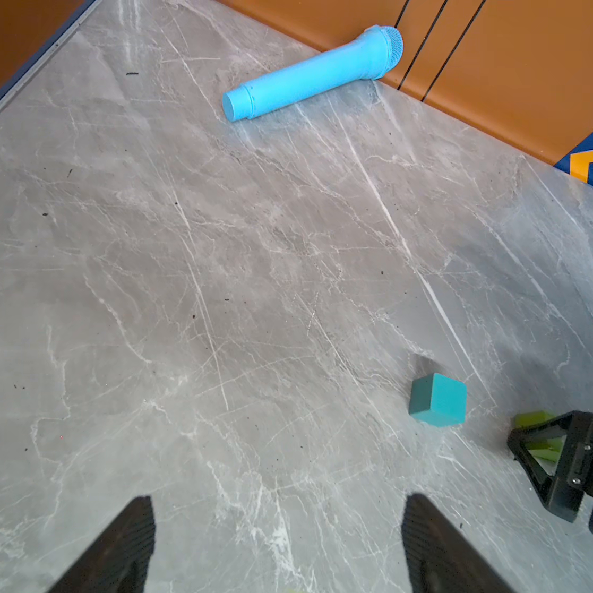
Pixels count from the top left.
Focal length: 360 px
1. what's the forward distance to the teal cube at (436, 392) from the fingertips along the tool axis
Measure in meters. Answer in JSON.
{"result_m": 0.158}
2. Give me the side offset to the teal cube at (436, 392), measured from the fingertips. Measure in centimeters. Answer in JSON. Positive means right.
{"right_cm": 12.4}
